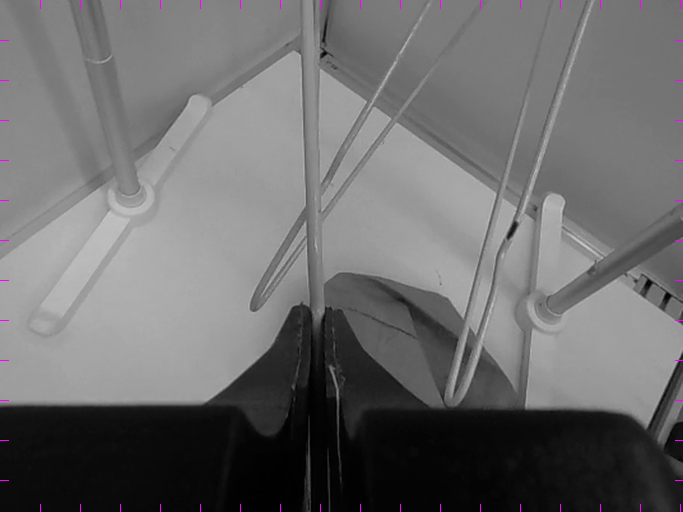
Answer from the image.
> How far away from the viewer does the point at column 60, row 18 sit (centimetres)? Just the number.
45.7
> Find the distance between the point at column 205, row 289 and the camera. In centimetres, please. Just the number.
58.4
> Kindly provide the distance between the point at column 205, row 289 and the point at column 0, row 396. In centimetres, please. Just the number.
23.5
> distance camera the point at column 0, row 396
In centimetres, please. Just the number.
49.8
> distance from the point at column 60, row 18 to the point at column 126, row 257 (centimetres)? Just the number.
26.2
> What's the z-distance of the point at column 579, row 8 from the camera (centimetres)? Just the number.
56.8
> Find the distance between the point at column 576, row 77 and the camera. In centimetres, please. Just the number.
62.1
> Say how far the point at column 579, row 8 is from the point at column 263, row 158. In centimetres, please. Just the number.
42.4
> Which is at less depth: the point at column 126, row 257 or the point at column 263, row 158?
point at column 126, row 257
